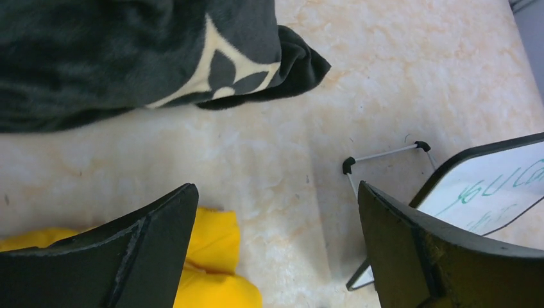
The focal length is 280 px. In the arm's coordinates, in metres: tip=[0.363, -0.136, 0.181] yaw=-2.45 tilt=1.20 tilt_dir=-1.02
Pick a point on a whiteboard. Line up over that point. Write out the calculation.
Whiteboard: pixel (484, 187)
Going straight down, the gripper lands at: (232, 210)
Offset right in the picture: about 0.194 m
Offset up in the picture: about 0.018 m
Picture right, in the arm's axes = (cos(yaw), sin(yaw)) = (cos(-2.45), sin(-2.45)) = (-0.770, -0.638)
Picture up, in the arm's axes = (-sin(yaw), cos(yaw)) = (0.638, -0.770)
Move = offset right * picture right + offset up * picture up = 0.194 * (-0.770, -0.638) + 0.018 * (0.638, -0.770) = (-0.138, -0.138) m
Target = tip + move = (0.363, -0.136) + (-0.138, -0.138) = (0.225, -0.274) m
Distance to move = sqrt((-0.138)^2 + (-0.138)^2) = 0.195 m
Lined up before moving (within 0.02 m)? 0.195 >= 0.02, so no
